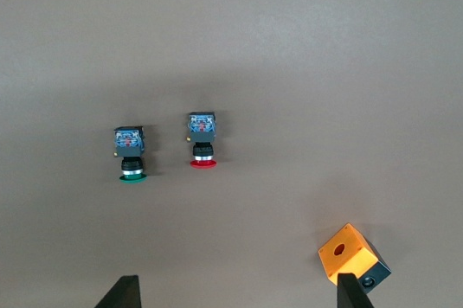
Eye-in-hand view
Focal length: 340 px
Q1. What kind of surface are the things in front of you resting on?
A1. A plain, smooth grey surface

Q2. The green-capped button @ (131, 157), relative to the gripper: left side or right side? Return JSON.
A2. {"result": "left"}

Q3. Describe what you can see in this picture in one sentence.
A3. Two push-button switches, one with a red cap and one with a green cap, lie on a plain grey surface, with an orange and dark box-like object at the lower right and dark gripper fingers at the bottom edge.

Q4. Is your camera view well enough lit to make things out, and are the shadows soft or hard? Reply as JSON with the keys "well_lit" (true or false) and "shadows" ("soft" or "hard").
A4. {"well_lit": true, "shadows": "soft"}

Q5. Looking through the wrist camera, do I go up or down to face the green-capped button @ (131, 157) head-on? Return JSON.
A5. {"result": "up"}

